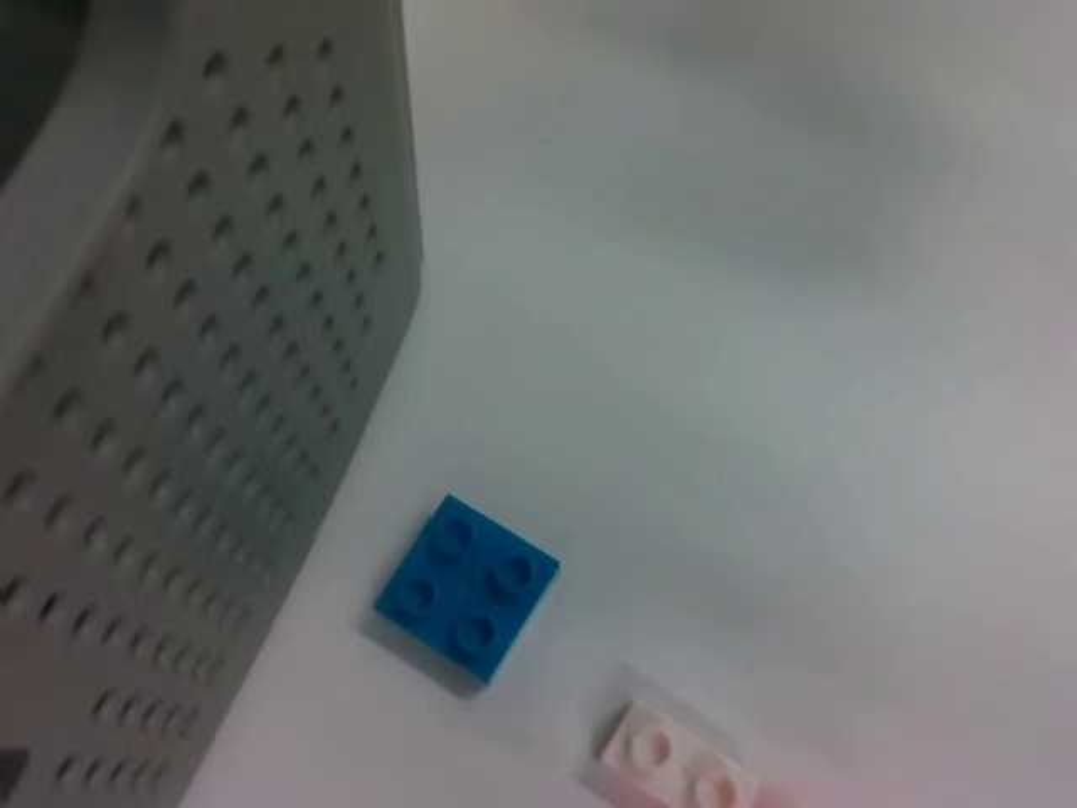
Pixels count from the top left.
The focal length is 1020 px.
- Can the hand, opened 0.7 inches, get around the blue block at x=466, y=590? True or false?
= False
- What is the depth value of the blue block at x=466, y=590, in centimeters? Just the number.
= 23.0
